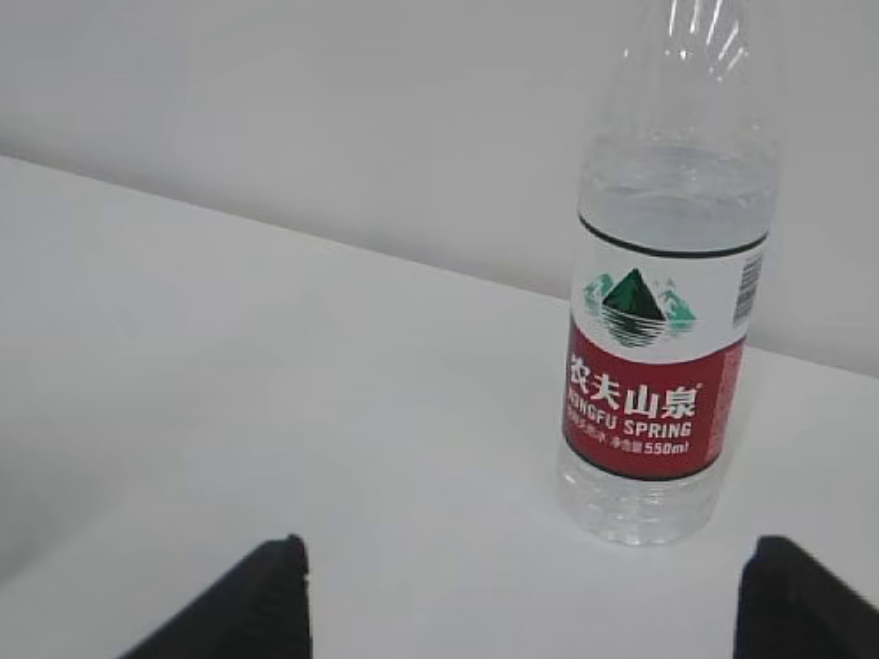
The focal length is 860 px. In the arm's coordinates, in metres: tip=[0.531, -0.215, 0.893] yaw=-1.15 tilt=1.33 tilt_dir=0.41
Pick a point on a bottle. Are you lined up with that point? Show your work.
Bottle: at (677, 185)
Going straight down, the gripper lands: below the picture
Gap right in the picture ~ 0.051 m
Gap up in the picture ~ 0.162 m
Picture right, in the arm's axes = (cos(yaw), sin(yaw)) = (cos(-1.15), sin(-1.15)) = (0.408, -0.913)
Picture up, in the arm's axes = (-sin(yaw), cos(yaw)) = (0.913, 0.408)
Move = gap right * picture right + gap up * picture up = 0.051 * (0.408, -0.913) + 0.162 * (0.913, 0.408) = (0.169, 0.020) m
Goal = tip + move = (0.531, -0.215) + (0.169, 0.020) = (0.700, -0.195) m
Distance to move = sqrt(0.169**2 + 0.020**2) = 0.170 m
Lined up (within 0.02 m)? 0.170 >= 0.02, so no
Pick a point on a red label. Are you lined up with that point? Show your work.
Red label: at (639, 420)
Going straight down, the gripper lands: below the picture
Gap right in the picture ~ 0.050 m
Gap up in the picture ~ 0.148 m
Picture right, in the arm's axes = (cos(yaw), sin(yaw)) = (cos(-1.15), sin(-1.15)) = (0.408, -0.913)
Picture up, in the arm's axes = (-sin(yaw), cos(yaw)) = (0.913, 0.408)
Move = gap right * picture right + gap up * picture up = 0.050 * (0.408, -0.913) + 0.148 * (0.913, 0.408) = (0.156, 0.015) m
Goal = tip + move = (0.531, -0.215) + (0.156, 0.015) = (0.687, -0.200) m
Distance to move = sqrt(0.156**2 + 0.015**2) = 0.157 m
Lined up (within 0.02 m)? 0.157 >= 0.02, so no
